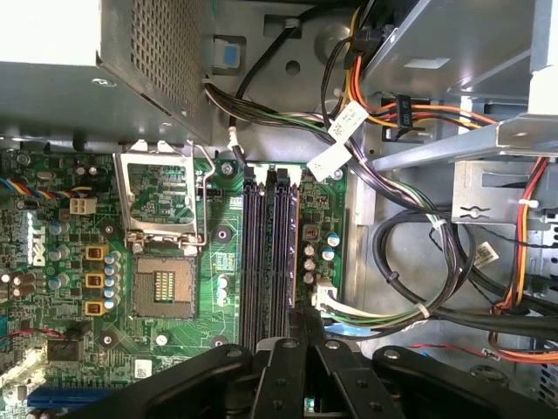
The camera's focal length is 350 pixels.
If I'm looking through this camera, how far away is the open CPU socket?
approx. 23.1 cm
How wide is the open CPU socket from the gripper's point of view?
approx. 4.1 cm
